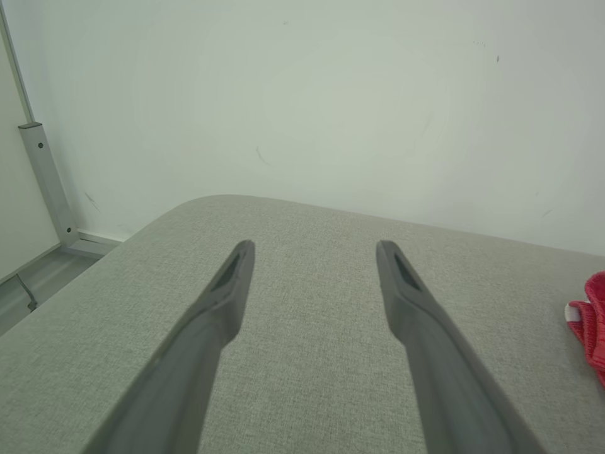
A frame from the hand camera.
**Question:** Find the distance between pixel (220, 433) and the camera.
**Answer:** 184 mm

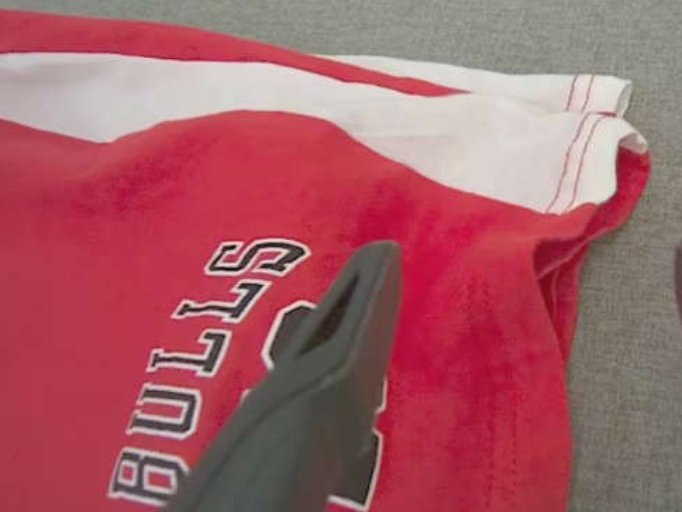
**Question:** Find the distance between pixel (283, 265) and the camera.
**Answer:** 168 mm

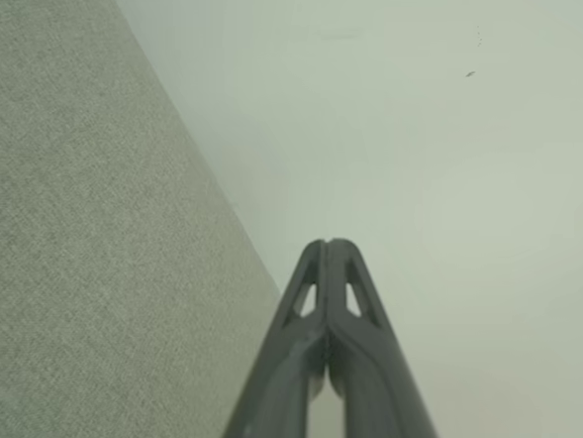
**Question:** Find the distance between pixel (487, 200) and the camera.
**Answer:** 550 mm

